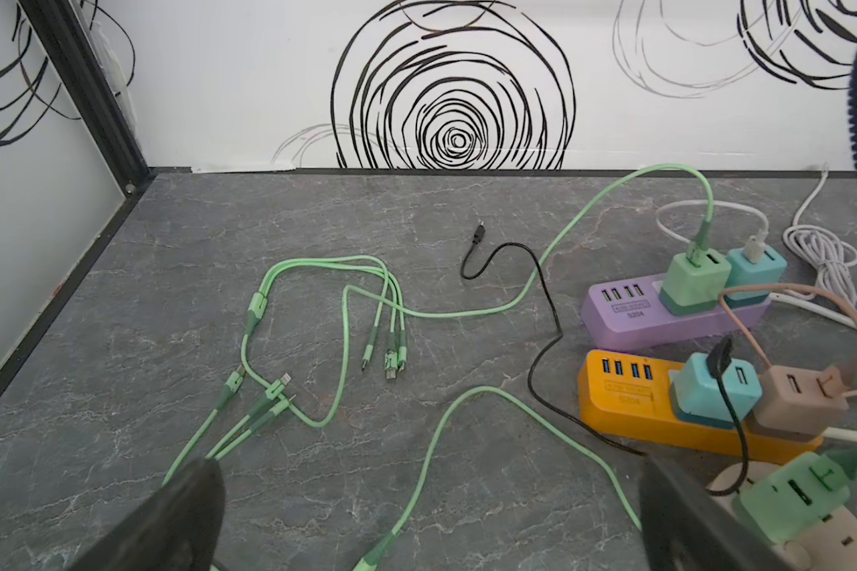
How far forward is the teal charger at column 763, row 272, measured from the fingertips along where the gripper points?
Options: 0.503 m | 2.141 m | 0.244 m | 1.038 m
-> 0.244 m
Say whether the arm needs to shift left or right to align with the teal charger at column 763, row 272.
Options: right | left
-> right
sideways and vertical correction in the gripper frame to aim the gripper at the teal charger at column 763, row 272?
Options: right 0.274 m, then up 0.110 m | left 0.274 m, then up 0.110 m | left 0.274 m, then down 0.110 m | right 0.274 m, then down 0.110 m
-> right 0.274 m, then down 0.110 m
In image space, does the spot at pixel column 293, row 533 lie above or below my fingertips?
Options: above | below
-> below
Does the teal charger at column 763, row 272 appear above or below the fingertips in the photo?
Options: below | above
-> above
